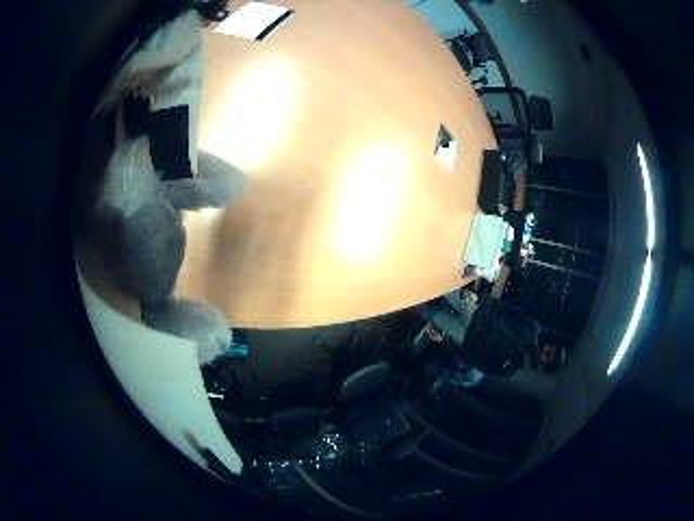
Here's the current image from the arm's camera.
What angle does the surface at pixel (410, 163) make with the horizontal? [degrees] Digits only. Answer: 0
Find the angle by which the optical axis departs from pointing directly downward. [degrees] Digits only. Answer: 37
